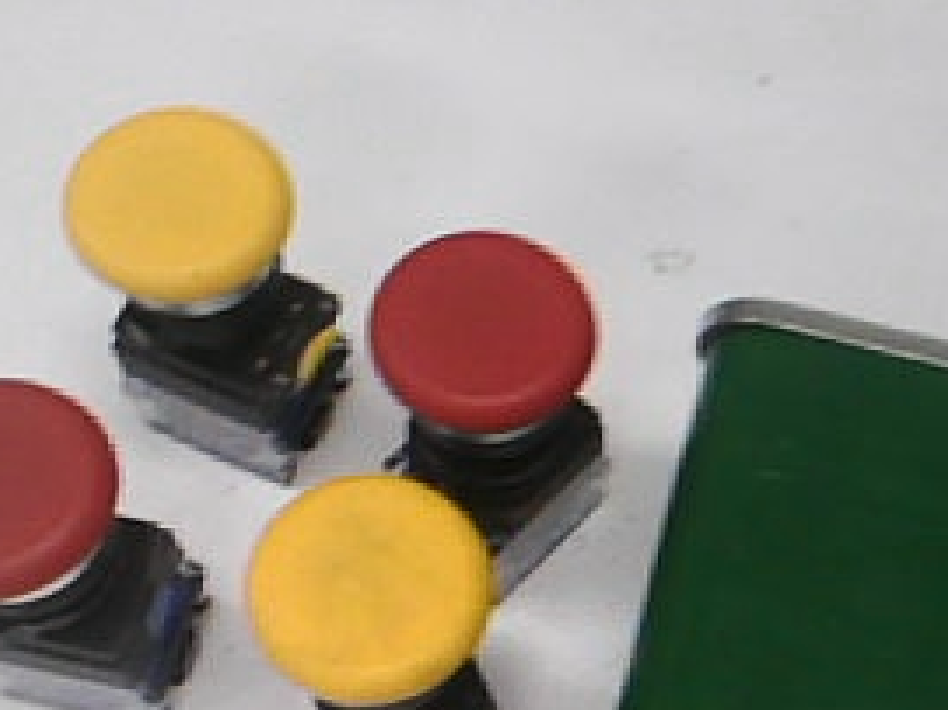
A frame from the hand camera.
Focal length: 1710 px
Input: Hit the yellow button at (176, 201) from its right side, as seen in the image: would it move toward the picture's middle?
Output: No
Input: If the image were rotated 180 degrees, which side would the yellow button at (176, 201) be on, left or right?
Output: Right
